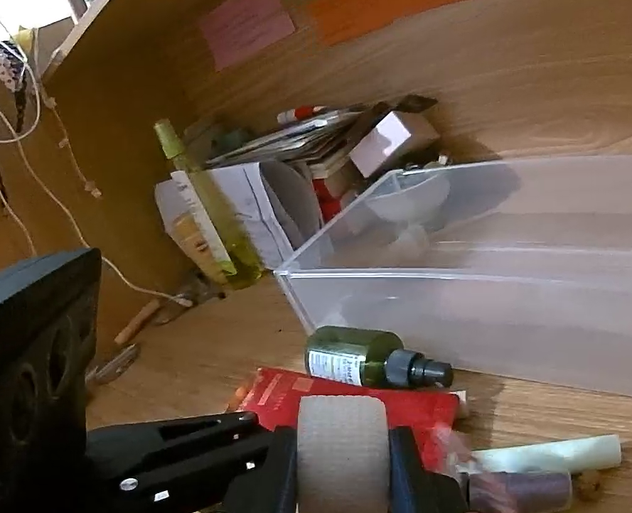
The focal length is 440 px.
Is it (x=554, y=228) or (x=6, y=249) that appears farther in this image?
(x=6, y=249)

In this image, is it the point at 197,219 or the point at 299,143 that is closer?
the point at 299,143

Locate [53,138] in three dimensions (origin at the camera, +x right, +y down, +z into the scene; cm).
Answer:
(-33.2, -16.4, 47.7)

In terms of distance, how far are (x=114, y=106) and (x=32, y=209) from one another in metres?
0.187

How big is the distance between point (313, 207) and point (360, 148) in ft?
0.267

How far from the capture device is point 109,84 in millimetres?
539

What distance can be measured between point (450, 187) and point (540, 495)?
269mm

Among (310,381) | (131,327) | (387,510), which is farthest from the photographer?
(131,327)

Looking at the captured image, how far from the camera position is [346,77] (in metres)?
0.493

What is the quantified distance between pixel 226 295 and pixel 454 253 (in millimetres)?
278

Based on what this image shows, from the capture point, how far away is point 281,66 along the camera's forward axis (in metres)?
0.531

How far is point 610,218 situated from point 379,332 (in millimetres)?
200

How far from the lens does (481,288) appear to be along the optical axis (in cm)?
20.2

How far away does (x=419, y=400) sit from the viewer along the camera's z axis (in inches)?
8.67

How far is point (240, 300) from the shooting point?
1.611 ft

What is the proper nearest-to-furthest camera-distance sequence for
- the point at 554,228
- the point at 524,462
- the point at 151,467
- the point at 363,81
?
1. the point at 151,467
2. the point at 524,462
3. the point at 554,228
4. the point at 363,81

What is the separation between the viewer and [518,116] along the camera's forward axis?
40.2 centimetres

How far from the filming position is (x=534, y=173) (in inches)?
11.88

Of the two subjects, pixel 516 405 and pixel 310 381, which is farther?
pixel 310 381

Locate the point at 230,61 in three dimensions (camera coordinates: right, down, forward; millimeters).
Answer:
(-120, -277, 568)

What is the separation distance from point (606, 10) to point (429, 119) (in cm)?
23.4

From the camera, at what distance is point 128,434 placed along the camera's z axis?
0.157 meters

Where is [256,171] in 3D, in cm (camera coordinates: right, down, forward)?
(-5.7, -8.4, 42.2)
